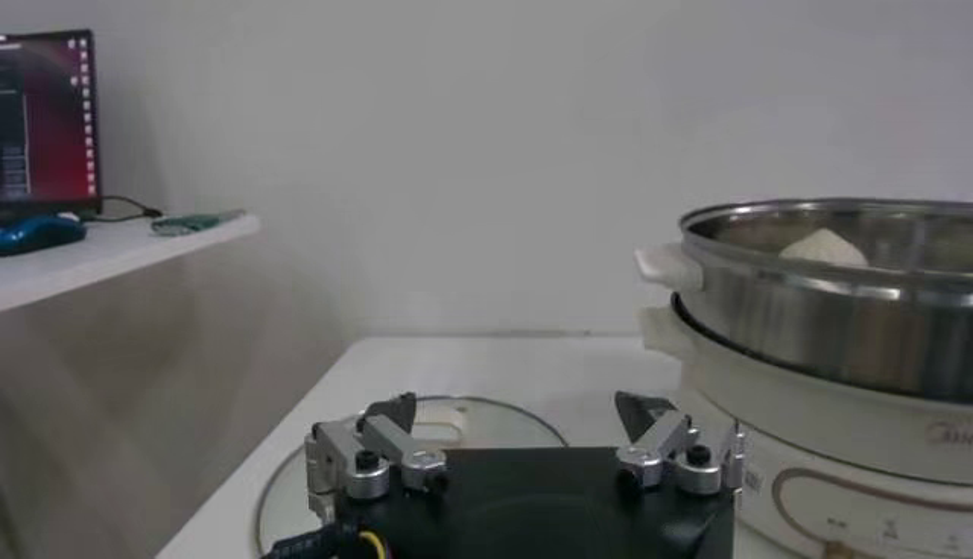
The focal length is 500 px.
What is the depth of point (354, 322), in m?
0.799
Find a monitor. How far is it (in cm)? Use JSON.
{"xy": [49, 105], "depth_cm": 68.1}
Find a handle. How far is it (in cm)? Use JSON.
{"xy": [666, 268], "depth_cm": 38.4}
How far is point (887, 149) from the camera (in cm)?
64.1
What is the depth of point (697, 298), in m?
0.375
